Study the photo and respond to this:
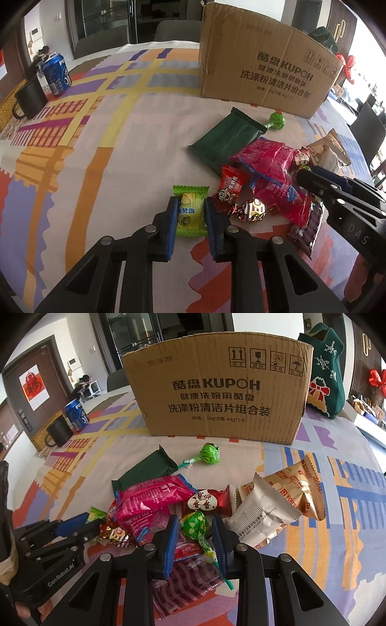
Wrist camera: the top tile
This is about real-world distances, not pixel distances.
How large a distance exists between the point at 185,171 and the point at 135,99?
14.9 centimetres

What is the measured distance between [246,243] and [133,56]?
0.52 m

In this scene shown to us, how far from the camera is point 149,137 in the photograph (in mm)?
165

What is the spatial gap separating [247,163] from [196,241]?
8.2cm

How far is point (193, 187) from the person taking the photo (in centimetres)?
12.3

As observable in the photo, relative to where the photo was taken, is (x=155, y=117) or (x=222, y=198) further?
(x=155, y=117)

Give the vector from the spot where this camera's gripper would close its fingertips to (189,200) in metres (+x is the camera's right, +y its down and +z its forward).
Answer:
(-0.001, -0.005, -0.013)

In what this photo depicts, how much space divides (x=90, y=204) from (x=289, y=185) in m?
0.18

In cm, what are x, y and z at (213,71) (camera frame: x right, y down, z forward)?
(3.0, -12.3, 16.9)

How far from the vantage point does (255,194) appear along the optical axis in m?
0.12

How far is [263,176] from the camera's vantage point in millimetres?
114

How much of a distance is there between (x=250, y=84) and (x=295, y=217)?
0.18 metres

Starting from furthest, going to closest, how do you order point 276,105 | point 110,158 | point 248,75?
point 276,105, point 248,75, point 110,158

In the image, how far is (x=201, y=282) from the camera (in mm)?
91

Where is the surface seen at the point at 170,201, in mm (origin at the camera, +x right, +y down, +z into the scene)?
(-16, 28, 109)

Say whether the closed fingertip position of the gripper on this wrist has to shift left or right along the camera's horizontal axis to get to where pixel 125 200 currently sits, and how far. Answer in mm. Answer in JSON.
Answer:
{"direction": "left", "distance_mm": 60}

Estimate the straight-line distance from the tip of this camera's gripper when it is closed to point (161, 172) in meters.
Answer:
0.04

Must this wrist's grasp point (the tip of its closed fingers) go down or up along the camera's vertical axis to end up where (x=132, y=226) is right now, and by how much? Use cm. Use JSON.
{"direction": "down", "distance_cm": 1.9}

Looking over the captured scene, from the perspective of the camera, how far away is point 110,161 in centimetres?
14.4

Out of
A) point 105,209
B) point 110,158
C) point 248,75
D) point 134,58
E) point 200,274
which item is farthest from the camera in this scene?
point 134,58

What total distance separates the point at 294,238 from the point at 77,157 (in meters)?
0.26

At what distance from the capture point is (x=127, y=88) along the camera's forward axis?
0.23 metres

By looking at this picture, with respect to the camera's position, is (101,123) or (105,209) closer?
(105,209)

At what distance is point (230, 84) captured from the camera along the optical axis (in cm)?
18.6

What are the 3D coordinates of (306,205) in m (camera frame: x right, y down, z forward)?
(0.105, 0.038, 0.101)

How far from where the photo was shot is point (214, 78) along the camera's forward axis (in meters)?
0.18
